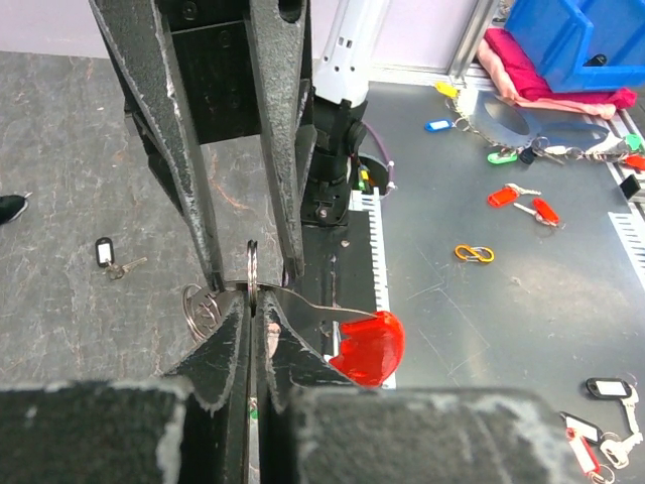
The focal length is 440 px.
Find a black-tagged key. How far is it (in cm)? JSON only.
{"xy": [609, 388], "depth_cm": 47.2}
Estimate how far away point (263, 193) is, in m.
0.636
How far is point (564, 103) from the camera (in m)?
0.747
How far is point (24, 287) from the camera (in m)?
0.532
